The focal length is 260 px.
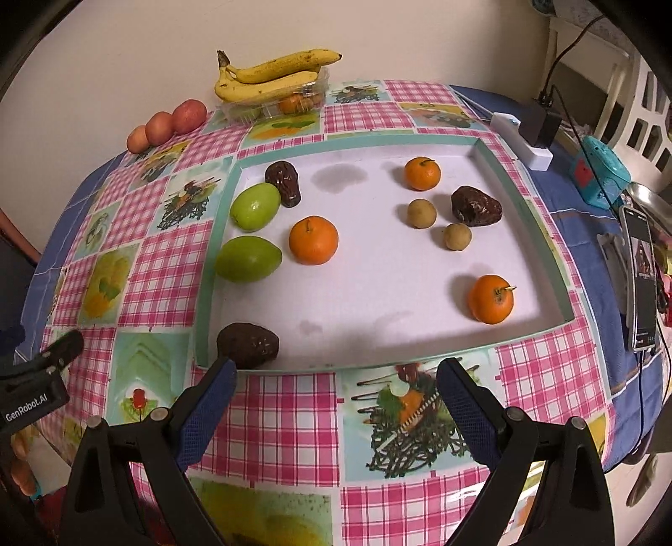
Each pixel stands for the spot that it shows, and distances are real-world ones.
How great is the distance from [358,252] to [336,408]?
0.124 m

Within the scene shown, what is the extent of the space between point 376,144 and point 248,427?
0.978 ft

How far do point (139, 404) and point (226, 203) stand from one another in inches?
8.57

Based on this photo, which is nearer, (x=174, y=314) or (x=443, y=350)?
(x=443, y=350)

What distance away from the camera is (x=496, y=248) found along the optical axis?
0.200m

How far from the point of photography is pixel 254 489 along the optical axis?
0.135 meters

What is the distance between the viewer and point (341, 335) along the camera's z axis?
7.28 inches

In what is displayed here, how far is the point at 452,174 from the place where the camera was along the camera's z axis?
0.804 ft

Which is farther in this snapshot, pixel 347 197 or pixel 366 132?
pixel 366 132

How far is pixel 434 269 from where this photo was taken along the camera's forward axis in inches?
7.81

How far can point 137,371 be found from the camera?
0.188 m

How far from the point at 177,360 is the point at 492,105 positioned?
0.643m

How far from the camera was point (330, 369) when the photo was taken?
0.537 feet

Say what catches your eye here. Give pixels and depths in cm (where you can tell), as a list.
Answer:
- white charger block (520,143): 24.9 cm
- clear plastic box (290,103)
- phone (640,276)
- white tray (378,294): 19.5 cm

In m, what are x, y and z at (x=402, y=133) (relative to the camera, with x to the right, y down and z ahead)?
(0.088, -0.200, 0.281)

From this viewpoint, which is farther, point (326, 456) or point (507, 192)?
point (507, 192)

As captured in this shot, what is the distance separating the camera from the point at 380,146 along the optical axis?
25.5cm

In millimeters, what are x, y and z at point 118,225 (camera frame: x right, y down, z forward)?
(-349, -102, 298)
